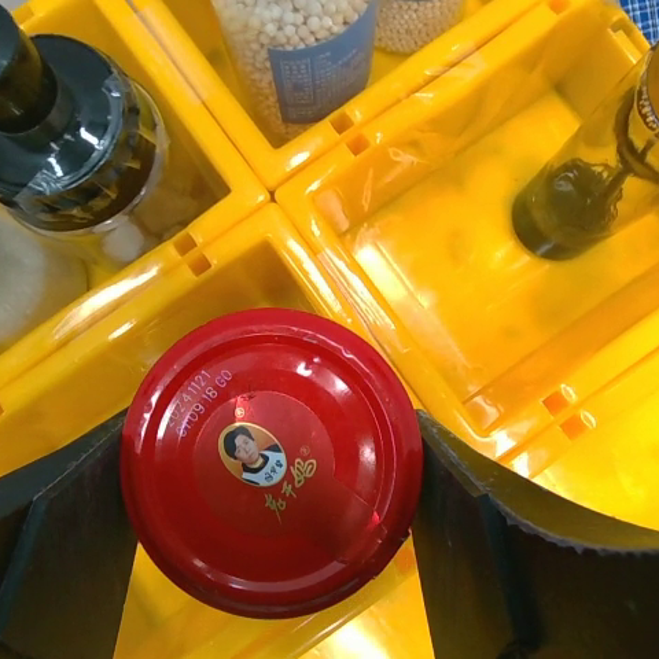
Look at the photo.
Question: How far do the arm's fingertips sit from the blue checked shirt at <652, 24>? Measure in inches. A rough figure will do.
Answer: 11 inches

Question: The black-capped bottle at <61, 137> or the red-lidded jar at <272, 456>: which one is nearer the fingertips?
Answer: the red-lidded jar

